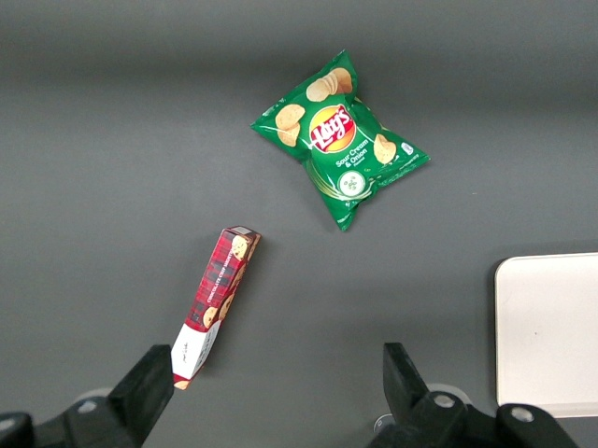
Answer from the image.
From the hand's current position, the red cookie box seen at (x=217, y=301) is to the left.
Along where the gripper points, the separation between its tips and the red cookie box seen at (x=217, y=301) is 31.9 cm.
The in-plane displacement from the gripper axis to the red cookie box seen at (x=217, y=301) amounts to 10.2 cm left and 10.0 cm down.
